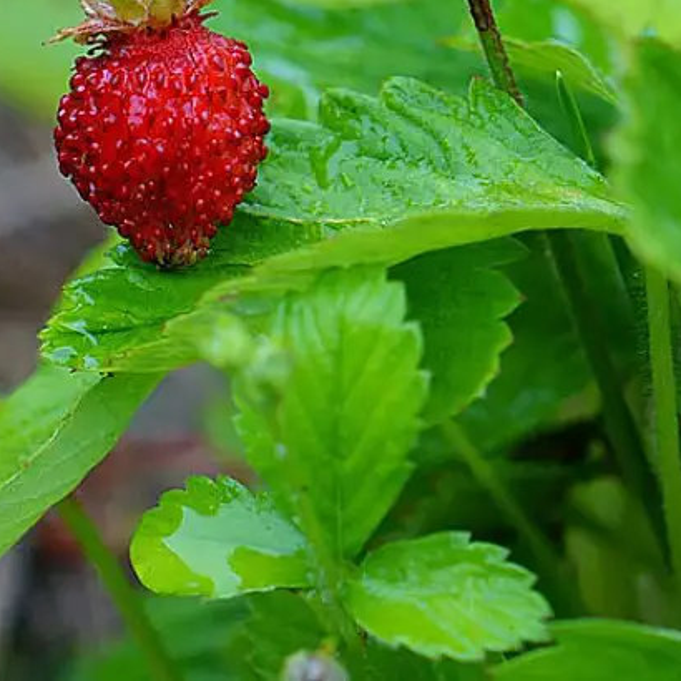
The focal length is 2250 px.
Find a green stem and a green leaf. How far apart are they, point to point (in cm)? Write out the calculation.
Green stem: pixel (666, 432), depth ≈ 12.9 cm
Green leaf: pixel (341, 218), depth ≈ 12.6 cm
Gap in the image plane ≈ 2.3 cm
Depth gap = 12.9 - 12.6 = 0.3 cm
Total distance = √(gap in the image plane² + depth gap²) = √(2.3² + 0.3²) = 2.3 cm
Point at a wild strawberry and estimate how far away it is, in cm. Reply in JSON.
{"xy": [160, 112], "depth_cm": 13.0}
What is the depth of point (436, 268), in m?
0.134
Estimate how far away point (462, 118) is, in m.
0.128
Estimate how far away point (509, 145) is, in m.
0.127
